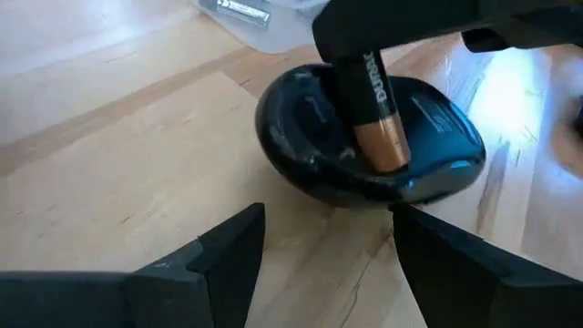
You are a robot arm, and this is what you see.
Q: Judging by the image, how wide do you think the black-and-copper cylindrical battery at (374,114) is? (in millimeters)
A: 15mm
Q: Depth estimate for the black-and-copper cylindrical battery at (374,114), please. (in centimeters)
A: 9.5cm
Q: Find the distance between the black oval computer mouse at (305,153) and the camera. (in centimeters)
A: 9.5cm
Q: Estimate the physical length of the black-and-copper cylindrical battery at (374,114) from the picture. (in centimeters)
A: 3.8cm
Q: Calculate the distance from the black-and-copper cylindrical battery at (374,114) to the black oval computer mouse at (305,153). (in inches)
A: 1.0in
